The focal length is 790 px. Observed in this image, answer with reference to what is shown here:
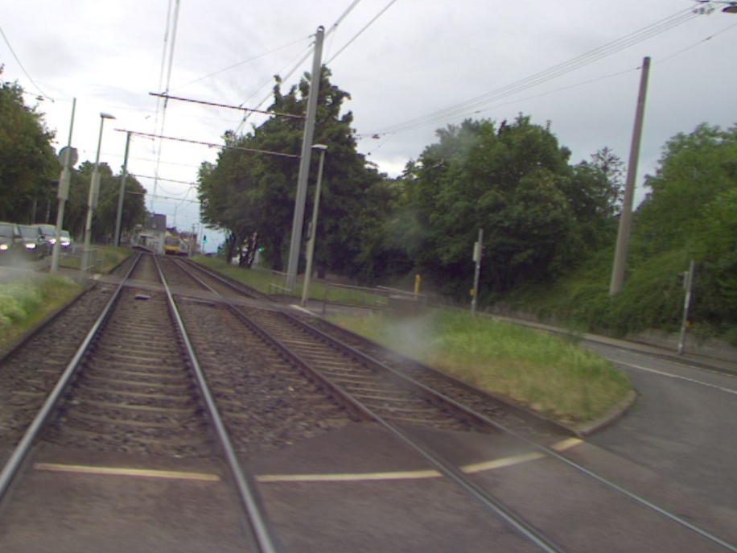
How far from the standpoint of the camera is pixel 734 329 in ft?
101

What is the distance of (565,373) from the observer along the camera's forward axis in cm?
1379

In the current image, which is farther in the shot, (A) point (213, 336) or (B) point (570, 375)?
(A) point (213, 336)

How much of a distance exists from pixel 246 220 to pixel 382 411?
40668mm

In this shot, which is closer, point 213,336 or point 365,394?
point 365,394

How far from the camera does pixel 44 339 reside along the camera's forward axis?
426 inches

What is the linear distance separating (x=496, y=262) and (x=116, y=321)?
109ft

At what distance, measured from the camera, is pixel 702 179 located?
152 feet

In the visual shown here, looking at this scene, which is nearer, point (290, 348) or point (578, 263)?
point (290, 348)

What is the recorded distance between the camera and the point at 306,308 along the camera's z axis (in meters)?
26.3

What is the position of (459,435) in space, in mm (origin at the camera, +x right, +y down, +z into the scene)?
(868, 1502, 8014)

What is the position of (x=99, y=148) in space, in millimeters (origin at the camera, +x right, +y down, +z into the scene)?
(-8664, -3974, 24592)

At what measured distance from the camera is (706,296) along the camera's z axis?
1263 inches

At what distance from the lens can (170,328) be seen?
51.2 ft

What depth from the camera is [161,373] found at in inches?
397

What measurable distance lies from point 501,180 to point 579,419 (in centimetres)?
3852

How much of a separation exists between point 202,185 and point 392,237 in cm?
1711

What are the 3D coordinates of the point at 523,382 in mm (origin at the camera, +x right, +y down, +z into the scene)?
(2119, 1426, 11534)

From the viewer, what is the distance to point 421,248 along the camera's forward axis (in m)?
53.6

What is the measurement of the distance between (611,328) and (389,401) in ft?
93.6

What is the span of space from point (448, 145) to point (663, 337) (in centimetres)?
2297

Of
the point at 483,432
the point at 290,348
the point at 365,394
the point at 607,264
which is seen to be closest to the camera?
the point at 483,432

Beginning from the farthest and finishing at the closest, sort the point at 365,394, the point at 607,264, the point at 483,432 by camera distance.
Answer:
the point at 607,264
the point at 365,394
the point at 483,432
